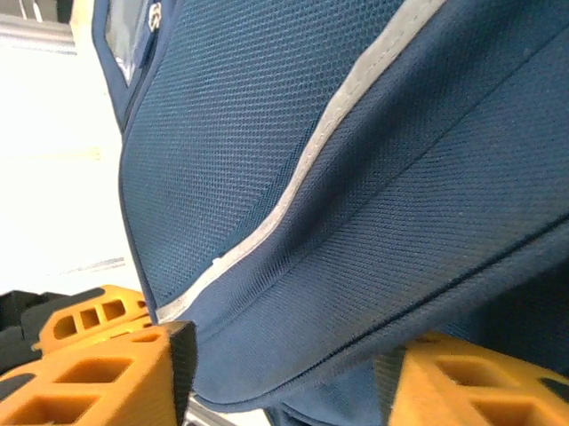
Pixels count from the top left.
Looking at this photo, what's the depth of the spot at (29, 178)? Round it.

In this image, the depth of the spot at (29, 178) is roughly 64 cm.

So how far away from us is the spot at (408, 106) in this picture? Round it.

From where the picture was taken, the spot at (408, 106) is about 7 cm away.

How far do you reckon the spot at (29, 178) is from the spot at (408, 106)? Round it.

distance from the spot at (29, 178) to the spot at (408, 106) is roughly 75 cm

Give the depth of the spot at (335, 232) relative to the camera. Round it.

The estimated depth of the spot at (335, 232) from the camera is 9 cm.

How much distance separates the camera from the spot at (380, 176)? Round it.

The camera sees the spot at (380, 176) at a depth of 8 cm.

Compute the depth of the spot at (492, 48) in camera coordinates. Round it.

From where the picture was taken, the spot at (492, 48) is about 6 cm away.

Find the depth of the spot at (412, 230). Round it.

The camera is separated from the spot at (412, 230) by 8 cm.

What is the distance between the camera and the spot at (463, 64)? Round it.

From where the picture was taken, the spot at (463, 64) is about 7 cm away.

